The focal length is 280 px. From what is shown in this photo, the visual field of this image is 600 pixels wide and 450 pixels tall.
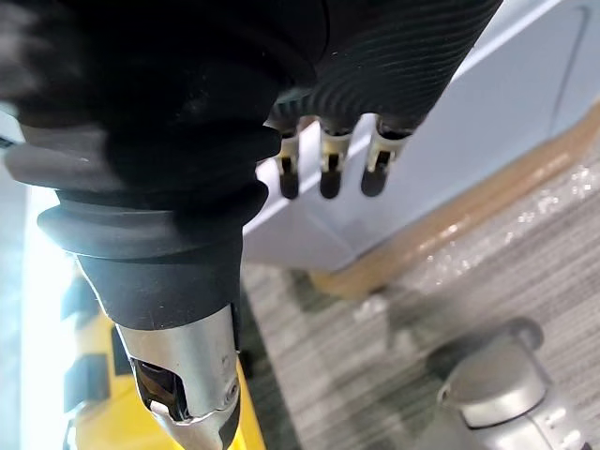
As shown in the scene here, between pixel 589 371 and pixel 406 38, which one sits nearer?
pixel 406 38

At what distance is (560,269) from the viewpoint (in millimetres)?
492

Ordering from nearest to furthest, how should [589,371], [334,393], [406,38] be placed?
[406,38] < [589,371] < [334,393]

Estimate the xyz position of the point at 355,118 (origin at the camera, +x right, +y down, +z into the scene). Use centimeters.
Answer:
(2.4, -4.4, 10.8)

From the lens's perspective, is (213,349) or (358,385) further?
(358,385)

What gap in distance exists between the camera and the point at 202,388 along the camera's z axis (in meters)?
0.079

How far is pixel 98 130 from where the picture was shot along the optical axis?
0.155 ft

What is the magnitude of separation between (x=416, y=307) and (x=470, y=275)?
119mm

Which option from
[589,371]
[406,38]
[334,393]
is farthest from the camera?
[334,393]

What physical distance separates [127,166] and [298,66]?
0.136ft

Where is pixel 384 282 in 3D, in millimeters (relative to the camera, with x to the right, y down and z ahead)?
(200, 104, 619)

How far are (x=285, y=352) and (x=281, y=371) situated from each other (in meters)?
0.044

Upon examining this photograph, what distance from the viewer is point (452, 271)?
0.564 m

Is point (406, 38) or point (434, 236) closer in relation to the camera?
point (406, 38)

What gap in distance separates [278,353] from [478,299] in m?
0.456

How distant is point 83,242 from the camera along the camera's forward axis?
5.6 cm

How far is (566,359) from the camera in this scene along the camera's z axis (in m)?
0.462

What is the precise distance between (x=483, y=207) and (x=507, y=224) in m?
0.051

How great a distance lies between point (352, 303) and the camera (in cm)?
64.6

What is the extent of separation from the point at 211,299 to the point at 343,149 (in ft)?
0.323

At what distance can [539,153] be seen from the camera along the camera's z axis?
50.4cm

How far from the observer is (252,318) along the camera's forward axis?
2.520ft

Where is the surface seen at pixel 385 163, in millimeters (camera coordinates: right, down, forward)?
(49, -38, 151)
